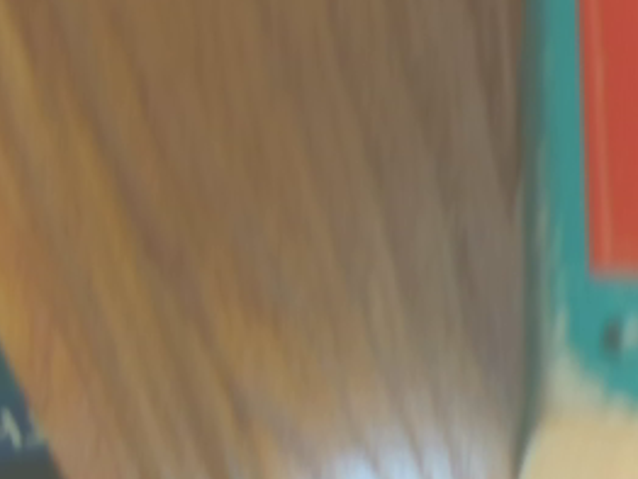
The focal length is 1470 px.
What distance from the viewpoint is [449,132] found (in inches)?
8.29

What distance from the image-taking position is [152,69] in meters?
0.212

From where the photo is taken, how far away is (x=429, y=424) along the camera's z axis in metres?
0.265

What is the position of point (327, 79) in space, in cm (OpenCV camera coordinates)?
(0.1, -2.3, 20.6)

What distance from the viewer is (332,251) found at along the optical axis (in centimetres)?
23.5

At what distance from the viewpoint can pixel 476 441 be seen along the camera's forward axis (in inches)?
10.49

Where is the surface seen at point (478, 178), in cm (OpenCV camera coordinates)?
(2.3, -0.9, 21.7)

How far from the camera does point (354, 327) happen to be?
24.9cm

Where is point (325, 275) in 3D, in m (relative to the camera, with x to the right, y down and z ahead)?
(0.001, 0.006, 0.240)

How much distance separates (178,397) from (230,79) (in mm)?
90

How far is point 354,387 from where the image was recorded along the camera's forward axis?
26.2 centimetres

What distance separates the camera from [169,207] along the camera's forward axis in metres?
0.236

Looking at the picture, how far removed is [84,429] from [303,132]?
0.115 meters

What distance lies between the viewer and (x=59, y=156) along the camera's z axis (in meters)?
0.236

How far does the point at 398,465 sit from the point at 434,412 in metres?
0.020
